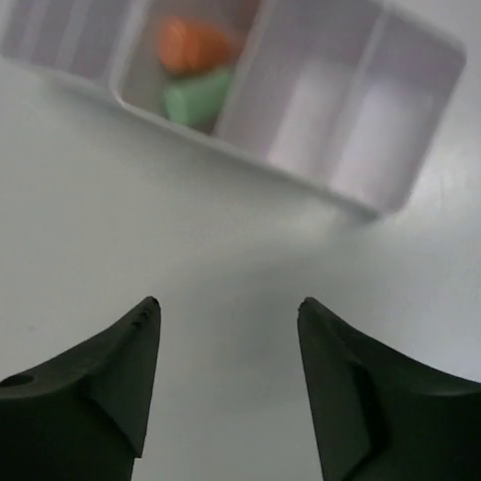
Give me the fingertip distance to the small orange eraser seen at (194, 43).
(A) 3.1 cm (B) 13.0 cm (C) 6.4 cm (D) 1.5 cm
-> (B) 13.0 cm
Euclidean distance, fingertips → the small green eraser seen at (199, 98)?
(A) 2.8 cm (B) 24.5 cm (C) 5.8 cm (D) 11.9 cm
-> (D) 11.9 cm
